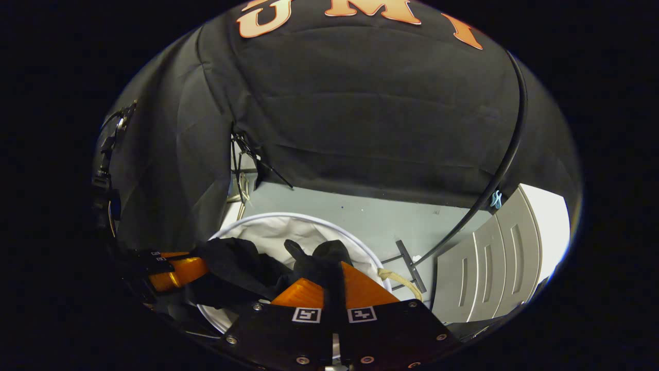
Prompt: Which object, the grey floor at x=371, y=216 or the dark bar at x=410, y=265, has more distance to the camera?
Response: the grey floor

Prompt: Which lies at a shorter distance from the camera: the hamper at x=288, y=226 or the spot at x=368, y=105?
Response: the hamper at x=288, y=226

Prompt: I need to know which of the spot at x=306, y=175 and the spot at x=369, y=145 is farther from the camera.
Response: the spot at x=306, y=175

Prompt: Please tell me the depth of the spot at x=293, y=215 as seen from the camera. Measure in inches.
Response: 14.5 inches

